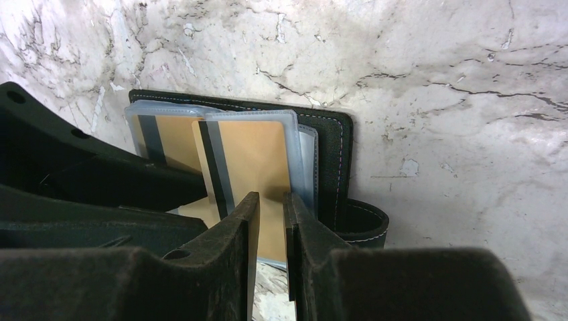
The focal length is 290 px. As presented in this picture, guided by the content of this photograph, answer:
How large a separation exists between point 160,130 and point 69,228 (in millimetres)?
73

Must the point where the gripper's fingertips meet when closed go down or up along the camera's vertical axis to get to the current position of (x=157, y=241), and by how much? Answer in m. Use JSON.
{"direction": "down", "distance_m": 0.020}

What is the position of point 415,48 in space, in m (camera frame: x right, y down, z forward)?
(0.045, -0.039, 0.099)

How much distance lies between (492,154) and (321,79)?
6.9cm

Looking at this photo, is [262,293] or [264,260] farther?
[262,293]

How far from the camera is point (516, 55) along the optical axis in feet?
0.281

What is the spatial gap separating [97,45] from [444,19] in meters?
0.223

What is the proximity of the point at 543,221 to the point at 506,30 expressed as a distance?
0.065 metres

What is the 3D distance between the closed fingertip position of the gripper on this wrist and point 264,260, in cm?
5.1

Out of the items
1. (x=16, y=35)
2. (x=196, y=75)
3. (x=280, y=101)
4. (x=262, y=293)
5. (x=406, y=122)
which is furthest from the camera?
(x=16, y=35)

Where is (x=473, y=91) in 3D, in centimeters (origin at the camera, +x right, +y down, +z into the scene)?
(6.2, -2.4, 9.5)

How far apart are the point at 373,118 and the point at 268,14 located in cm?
6.4

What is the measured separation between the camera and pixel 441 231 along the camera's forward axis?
11.9 cm

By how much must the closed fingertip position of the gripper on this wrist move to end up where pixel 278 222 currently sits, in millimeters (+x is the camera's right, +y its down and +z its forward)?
(3, 15, 10)

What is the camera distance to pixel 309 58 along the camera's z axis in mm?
122

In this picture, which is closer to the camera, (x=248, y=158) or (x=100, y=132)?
(x=248, y=158)

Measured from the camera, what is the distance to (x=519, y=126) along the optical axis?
0.301 feet

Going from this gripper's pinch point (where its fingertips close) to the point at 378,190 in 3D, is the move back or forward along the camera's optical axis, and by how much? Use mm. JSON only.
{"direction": "back", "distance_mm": 21}

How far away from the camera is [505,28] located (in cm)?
8.5

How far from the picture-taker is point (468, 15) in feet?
0.290

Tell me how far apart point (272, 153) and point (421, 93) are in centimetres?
7.0

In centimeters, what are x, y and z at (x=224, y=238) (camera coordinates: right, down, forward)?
(-1.8, 2.3, 8.6)

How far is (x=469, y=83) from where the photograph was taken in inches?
3.73

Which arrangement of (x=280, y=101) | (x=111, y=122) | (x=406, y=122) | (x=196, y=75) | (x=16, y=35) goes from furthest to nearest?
(x=16, y=35) → (x=111, y=122) → (x=196, y=75) → (x=280, y=101) → (x=406, y=122)

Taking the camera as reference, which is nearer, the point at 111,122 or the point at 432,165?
the point at 432,165

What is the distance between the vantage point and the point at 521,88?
0.088m

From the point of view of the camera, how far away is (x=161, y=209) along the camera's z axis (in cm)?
18.0
